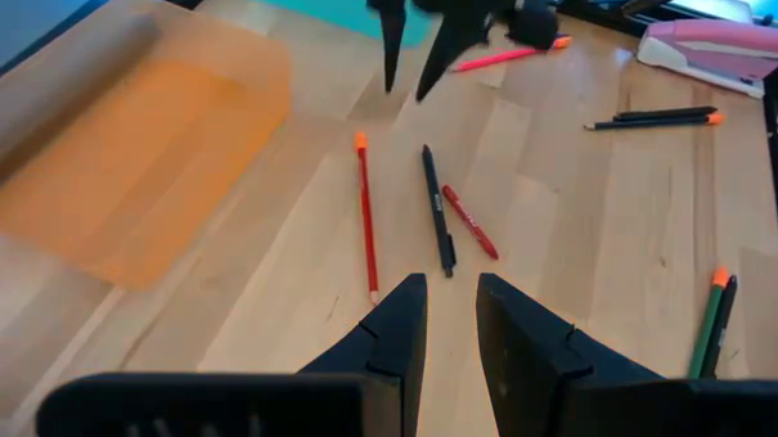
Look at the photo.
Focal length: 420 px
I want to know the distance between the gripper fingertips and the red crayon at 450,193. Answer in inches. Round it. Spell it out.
Twelve inches.
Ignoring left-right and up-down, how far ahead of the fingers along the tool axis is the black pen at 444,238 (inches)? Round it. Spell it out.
Ten inches.
